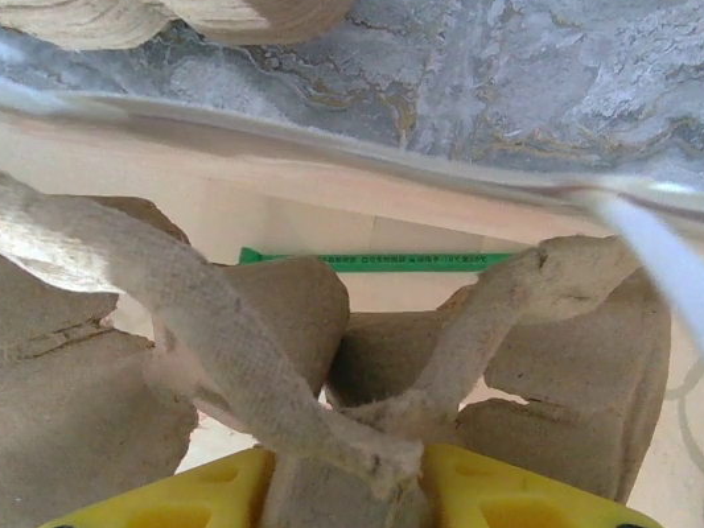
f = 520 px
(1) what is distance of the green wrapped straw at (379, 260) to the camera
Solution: 32 cm.
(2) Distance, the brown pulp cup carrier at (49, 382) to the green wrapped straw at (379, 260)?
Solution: 23 cm.
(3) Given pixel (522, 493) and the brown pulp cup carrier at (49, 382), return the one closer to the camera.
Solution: Pixel (522, 493).
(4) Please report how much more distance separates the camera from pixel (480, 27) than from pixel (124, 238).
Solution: 23 cm.
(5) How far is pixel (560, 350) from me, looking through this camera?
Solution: 12 cm.
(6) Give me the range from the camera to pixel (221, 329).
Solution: 7 cm.
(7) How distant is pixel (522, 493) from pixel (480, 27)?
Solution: 29 cm.
